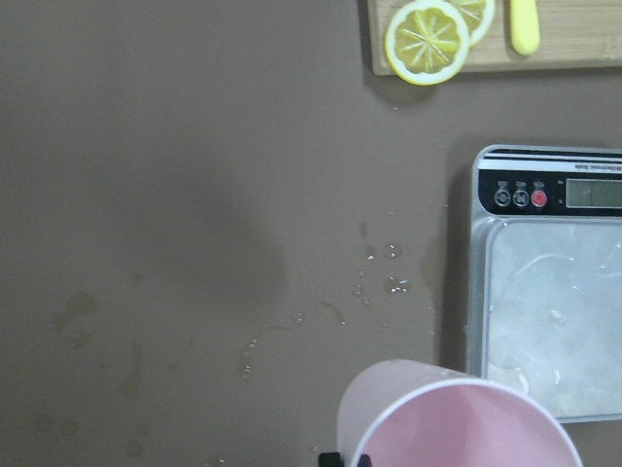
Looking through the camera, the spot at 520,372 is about 31.2 centimeters away.
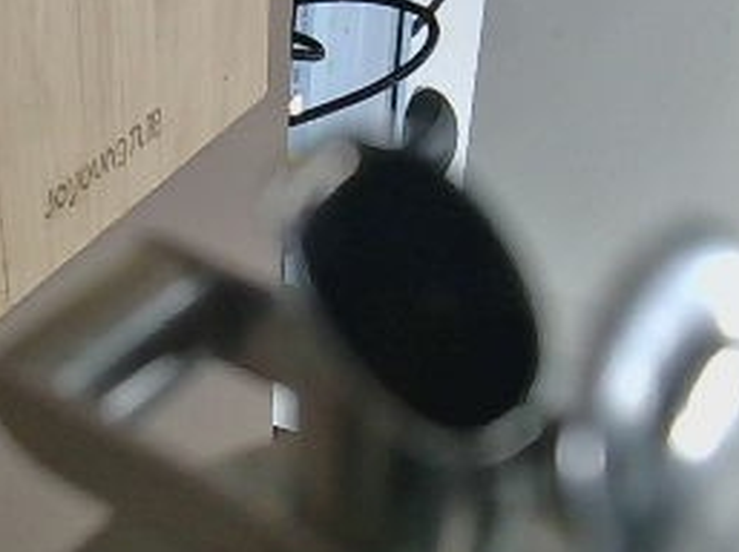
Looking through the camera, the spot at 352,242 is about 16.7 centimeters away.
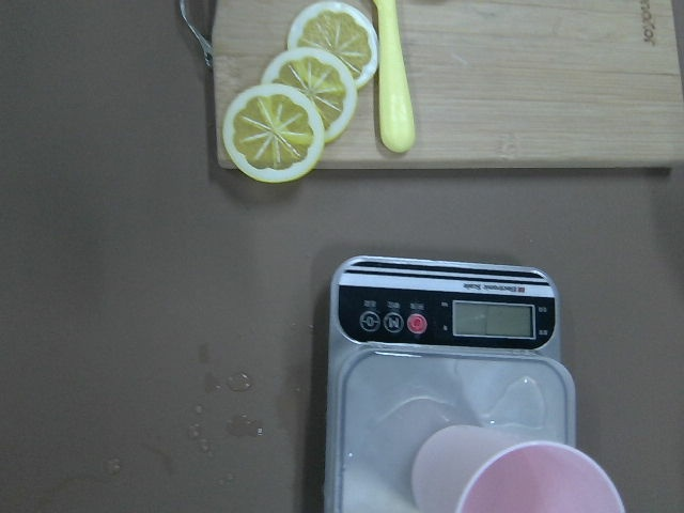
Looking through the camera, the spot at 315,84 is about 29.9 centimeters away.
